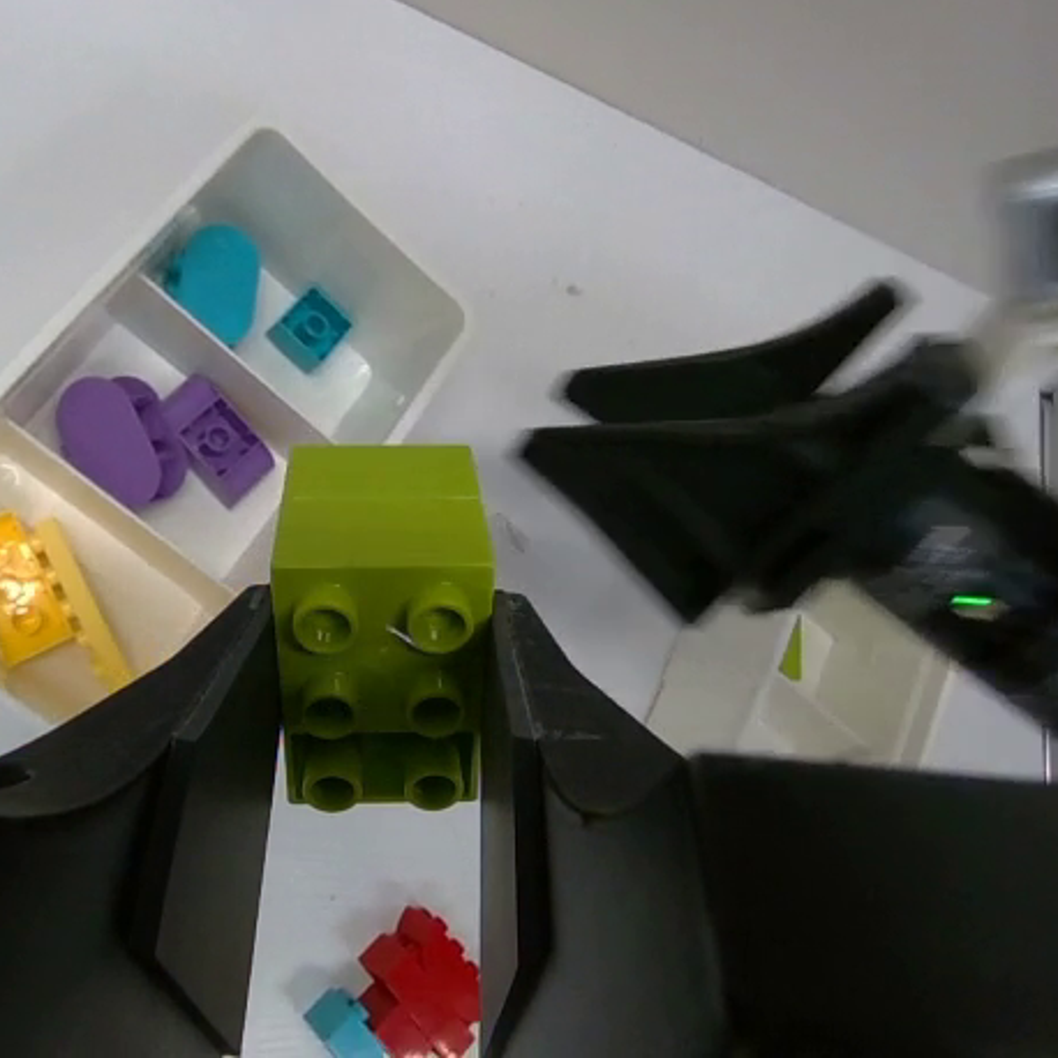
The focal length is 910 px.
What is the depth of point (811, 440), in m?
0.247
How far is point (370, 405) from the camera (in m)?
0.502
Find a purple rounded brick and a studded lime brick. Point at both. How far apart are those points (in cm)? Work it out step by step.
Purple rounded brick: pixel (105, 435), depth ≈ 40.7 cm
Studded lime brick: pixel (382, 562), depth ≈ 12.9 cm
Offset across the image ≈ 13.8 cm
Depth offset = 40.7 − 12.9 = 27.8 cm
Distance = √(offset across the image² + depth offset²) = √(13.8² + 27.8²) = 31.0 cm
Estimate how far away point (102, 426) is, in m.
0.406
